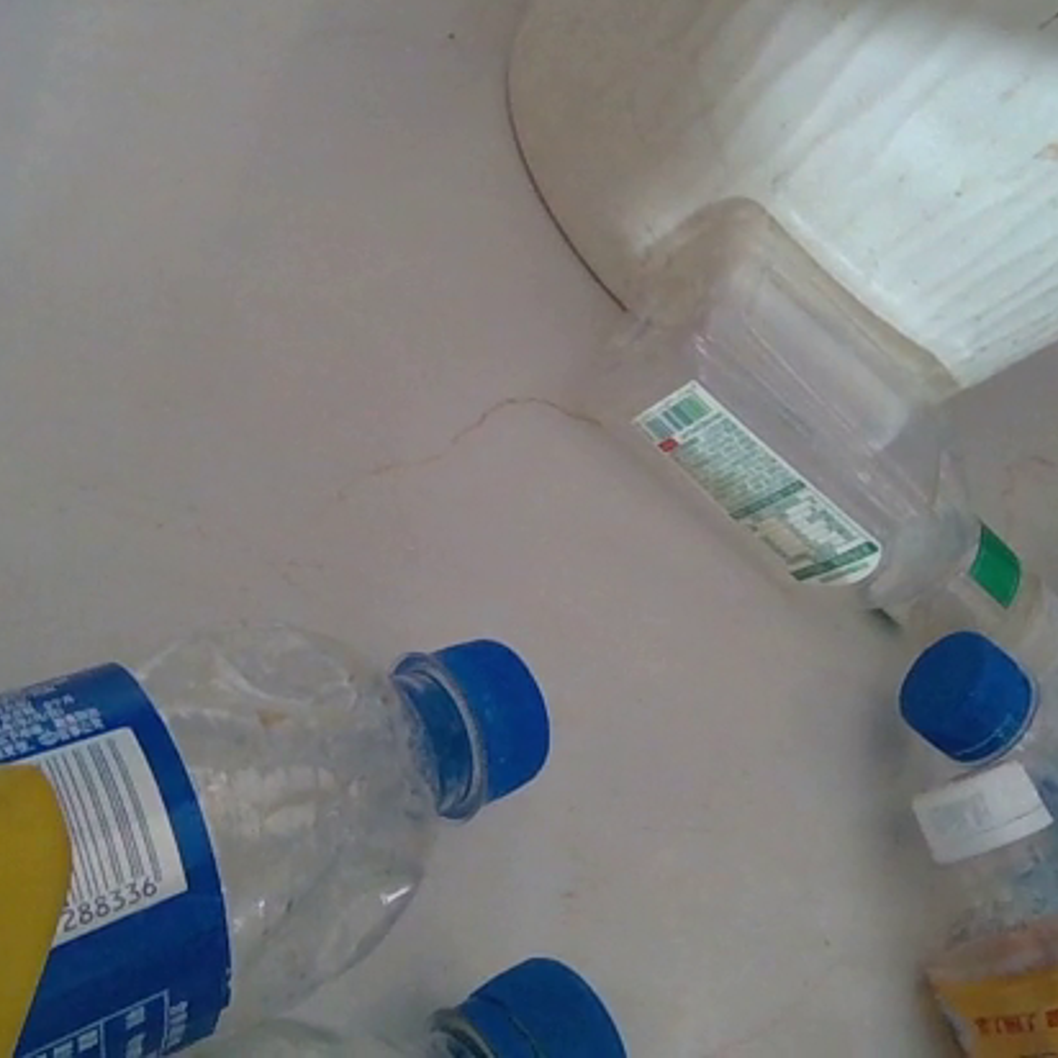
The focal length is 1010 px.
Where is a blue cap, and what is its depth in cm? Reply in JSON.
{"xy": [969, 697], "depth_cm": 26.6}
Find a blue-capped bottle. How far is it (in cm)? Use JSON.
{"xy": [255, 781], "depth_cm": 14.3}
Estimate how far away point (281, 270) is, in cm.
26.5
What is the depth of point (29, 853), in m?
0.089
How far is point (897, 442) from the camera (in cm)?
27.6
